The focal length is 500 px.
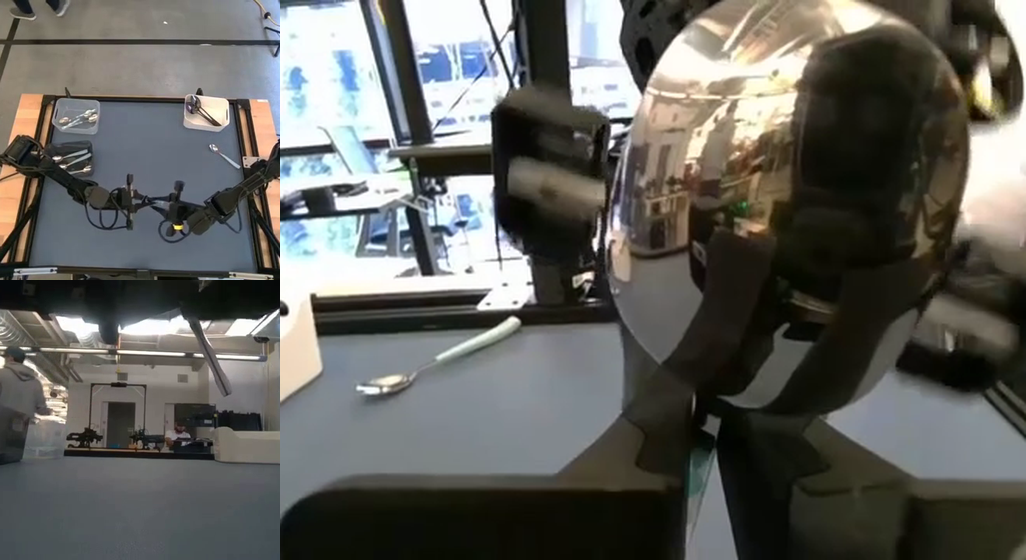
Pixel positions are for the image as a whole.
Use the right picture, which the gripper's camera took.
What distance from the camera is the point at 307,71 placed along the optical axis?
2845 millimetres

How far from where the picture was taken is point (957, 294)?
133 mm

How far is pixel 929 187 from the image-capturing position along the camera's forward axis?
0.061 meters

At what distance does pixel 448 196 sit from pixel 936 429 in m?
2.314

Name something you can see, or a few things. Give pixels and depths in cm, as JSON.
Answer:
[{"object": "shiny spoon", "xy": [773, 203], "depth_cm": 6.5}]

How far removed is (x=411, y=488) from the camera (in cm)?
3.5

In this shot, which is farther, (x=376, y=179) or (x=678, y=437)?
(x=376, y=179)

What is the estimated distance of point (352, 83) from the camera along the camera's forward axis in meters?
2.911

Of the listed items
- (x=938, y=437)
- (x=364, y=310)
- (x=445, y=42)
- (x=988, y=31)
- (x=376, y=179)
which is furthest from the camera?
(x=445, y=42)

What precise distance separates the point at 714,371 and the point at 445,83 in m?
3.299

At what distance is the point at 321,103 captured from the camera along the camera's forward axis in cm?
291.0

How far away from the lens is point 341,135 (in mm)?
2615

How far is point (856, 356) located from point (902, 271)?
0.013 m

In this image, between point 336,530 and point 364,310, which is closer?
point 336,530

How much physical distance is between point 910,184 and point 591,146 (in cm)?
11.5

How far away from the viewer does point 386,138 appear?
3023mm

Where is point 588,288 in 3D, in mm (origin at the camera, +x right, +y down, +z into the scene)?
(-71, 9, 552)

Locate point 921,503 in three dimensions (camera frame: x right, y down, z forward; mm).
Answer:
(19, 16, 35)
